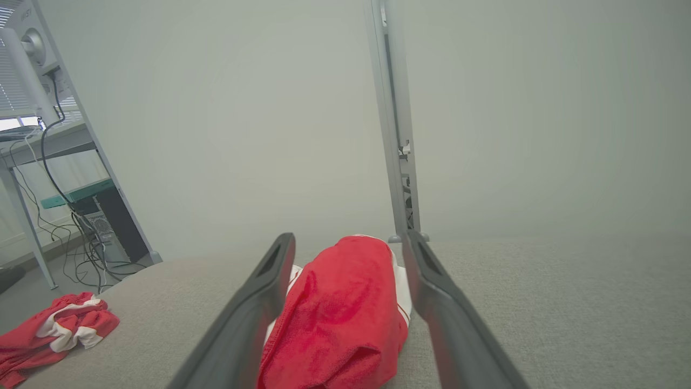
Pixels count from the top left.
The distance from the camera to the spot at pixel column 89, row 63 is 0.766 m.
The distance from the camera to the mound at column 340, row 314 is 0.226 m.
The distance from the camera to the spot at pixel column 220, row 281 is 0.451 m.
The distance from the camera to the spot at pixel column 72, row 250 is 1.544 m.
The distance from the camera to the spot at pixel column 256, row 62 is 0.662 m.
The distance from the camera to the spot at pixel column 140, row 341 is 0.338 m.
The depth at the spot at pixel column 214, row 50 is 0.672 m.
